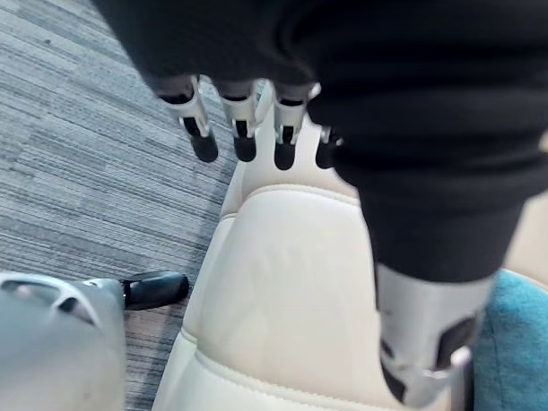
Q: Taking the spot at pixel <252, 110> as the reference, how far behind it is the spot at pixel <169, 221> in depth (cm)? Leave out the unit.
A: 44.4
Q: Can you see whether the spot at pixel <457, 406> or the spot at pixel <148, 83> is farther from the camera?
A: spot at pixel <457, 406>
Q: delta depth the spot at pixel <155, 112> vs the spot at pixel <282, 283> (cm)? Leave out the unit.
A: 41.1
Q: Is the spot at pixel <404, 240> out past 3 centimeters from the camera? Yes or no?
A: Yes
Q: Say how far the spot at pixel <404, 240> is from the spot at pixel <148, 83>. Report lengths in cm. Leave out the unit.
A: 8.9
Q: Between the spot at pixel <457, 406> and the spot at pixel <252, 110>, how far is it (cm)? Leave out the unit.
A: 31.1
